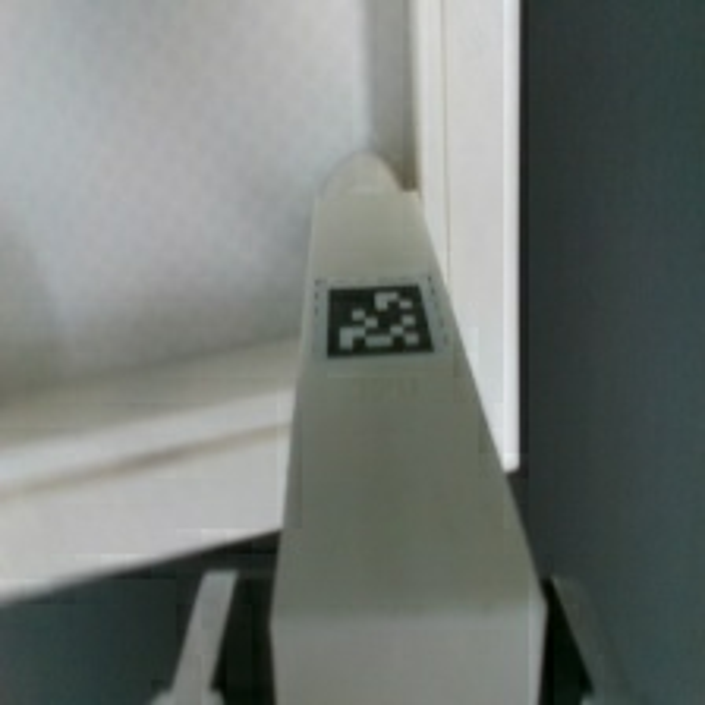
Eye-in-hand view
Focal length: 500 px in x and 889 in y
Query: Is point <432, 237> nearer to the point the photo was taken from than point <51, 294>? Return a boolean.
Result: True
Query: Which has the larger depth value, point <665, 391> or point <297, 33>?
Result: Point <665, 391>.
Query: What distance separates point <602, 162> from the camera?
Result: 18.2 cm.
